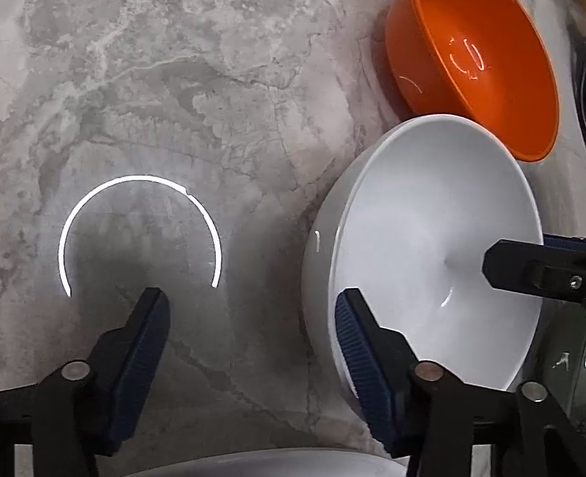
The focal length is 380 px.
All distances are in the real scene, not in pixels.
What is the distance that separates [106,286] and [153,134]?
0.057 metres

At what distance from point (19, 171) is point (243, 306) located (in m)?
0.095

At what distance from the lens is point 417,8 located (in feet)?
0.379

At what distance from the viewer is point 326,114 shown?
0.154m

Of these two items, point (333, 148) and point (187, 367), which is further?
point (333, 148)

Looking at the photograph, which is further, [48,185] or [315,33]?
[315,33]

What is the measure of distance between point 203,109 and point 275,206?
0.151 feet

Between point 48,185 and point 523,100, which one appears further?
point 523,100

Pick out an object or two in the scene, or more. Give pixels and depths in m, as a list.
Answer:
- orange bowl (476,53): 0.183 m
- white bowl (428,231): 0.159 m

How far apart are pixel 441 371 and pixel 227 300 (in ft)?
0.267

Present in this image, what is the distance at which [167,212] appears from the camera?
0.127 metres

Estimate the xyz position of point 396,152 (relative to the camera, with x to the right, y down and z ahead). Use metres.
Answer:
(0.037, -0.029, 0.126)

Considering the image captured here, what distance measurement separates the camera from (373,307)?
0.504 feet

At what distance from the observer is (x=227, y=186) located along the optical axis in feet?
0.447

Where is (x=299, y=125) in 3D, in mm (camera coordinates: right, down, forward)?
(3, -46, 149)

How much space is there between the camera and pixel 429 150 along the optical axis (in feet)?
0.426

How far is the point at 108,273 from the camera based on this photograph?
118mm

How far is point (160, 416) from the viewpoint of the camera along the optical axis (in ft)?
0.404
